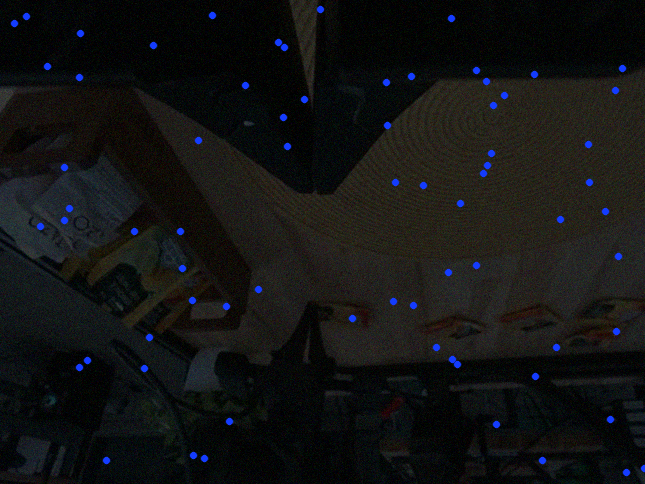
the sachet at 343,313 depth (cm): 56.0
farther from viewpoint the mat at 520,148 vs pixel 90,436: pixel 90,436
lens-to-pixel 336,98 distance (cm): 6.2
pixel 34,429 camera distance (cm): 320.3
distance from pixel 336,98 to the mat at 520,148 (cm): 29.3
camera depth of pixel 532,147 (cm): 31.1
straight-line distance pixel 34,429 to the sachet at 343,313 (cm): 359.0
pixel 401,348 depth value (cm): 66.8
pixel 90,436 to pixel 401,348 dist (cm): 372.4
